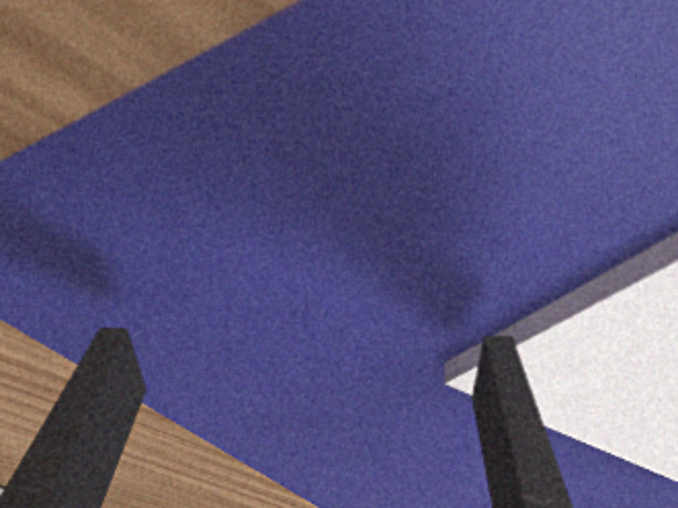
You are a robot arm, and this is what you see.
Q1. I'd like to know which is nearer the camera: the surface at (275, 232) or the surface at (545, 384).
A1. Of the surface at (275, 232) and the surface at (545, 384), the lower depth value goes to the surface at (275, 232).

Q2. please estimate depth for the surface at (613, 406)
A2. From the lens, the surface at (613, 406) is about 13.5 cm away.

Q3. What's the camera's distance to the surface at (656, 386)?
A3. From the viewpoint of this photo, the surface at (656, 386) is 12.6 cm away.

